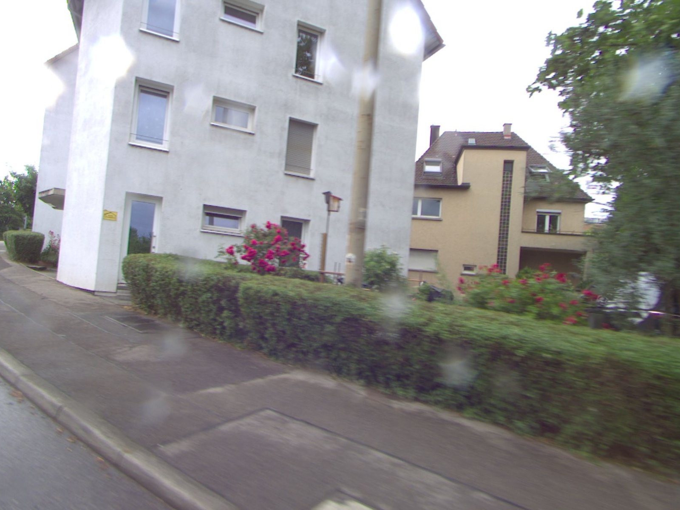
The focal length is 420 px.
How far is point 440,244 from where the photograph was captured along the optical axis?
2510 cm

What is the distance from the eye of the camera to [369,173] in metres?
5.92

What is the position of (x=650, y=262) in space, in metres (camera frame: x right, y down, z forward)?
(3.68, 0.10, 5.18)

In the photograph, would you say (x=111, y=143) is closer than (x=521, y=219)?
Yes

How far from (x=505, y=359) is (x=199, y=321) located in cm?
491

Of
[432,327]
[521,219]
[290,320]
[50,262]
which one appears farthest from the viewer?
[521,219]

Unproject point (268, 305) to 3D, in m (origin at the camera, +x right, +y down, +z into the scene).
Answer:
(-0.96, 0.66, 5.60)

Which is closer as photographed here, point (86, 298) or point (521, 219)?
point (86, 298)

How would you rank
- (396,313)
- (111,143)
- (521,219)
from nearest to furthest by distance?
(396,313) < (111,143) < (521,219)

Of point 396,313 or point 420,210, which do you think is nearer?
point 396,313

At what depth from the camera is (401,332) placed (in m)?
4.69

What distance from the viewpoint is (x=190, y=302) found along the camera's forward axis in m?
6.82

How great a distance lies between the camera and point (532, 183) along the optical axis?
20.0ft

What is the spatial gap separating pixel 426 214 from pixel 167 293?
78.6ft

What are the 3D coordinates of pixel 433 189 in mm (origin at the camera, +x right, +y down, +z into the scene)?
(5546, -3720, 25362)

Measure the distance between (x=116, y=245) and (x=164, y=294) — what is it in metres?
3.19

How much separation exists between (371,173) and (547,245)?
21.5m

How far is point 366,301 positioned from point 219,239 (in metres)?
6.82

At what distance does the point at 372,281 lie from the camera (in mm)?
6444

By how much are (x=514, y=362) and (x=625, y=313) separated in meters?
2.81

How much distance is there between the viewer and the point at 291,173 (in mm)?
12064

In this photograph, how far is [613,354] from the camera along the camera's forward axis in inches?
143

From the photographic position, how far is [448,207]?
993 inches
